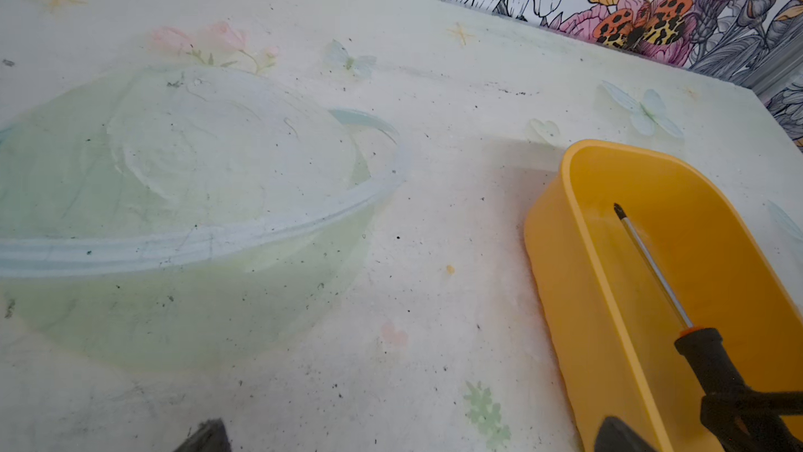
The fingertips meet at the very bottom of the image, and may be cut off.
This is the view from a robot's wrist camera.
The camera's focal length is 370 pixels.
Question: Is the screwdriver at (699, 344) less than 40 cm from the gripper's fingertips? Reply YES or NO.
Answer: YES.

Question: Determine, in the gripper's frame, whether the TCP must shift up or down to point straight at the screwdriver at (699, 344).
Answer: Down.

